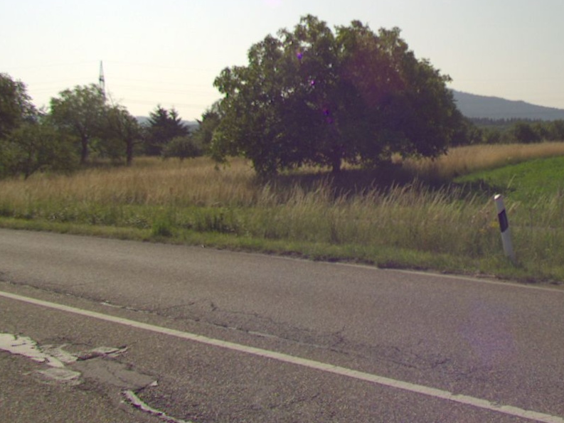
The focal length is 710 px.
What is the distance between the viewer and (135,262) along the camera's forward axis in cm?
1143

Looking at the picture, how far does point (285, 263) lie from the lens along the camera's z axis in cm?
1061

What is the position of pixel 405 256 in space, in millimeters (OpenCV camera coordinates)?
(1763, 632, 10063)

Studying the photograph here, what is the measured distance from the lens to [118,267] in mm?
10928

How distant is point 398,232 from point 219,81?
19845 millimetres

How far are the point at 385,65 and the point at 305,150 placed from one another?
5.23m

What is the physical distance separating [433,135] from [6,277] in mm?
24062

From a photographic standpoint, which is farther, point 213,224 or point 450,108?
point 450,108

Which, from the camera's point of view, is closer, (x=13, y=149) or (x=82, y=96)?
(x=13, y=149)

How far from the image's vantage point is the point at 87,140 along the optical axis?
75226 mm

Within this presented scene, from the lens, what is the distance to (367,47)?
29820mm

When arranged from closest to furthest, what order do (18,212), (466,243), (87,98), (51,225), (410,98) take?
(466,243) → (51,225) → (18,212) → (410,98) → (87,98)

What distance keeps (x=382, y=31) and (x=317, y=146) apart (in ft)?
21.3

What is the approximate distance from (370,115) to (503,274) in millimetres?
21235

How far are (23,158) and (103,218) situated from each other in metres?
35.4

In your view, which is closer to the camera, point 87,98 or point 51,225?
point 51,225

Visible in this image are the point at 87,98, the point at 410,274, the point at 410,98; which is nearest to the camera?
the point at 410,274

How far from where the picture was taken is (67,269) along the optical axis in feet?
35.9

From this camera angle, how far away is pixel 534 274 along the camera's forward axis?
8364 mm

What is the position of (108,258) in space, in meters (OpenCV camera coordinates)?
(-2.79, 0.73, 11.94)

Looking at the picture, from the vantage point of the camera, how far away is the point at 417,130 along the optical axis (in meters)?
28.7

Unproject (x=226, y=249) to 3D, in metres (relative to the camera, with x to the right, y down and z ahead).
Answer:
(-0.91, 0.61, 12.26)

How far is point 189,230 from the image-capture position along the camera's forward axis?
53.0 ft
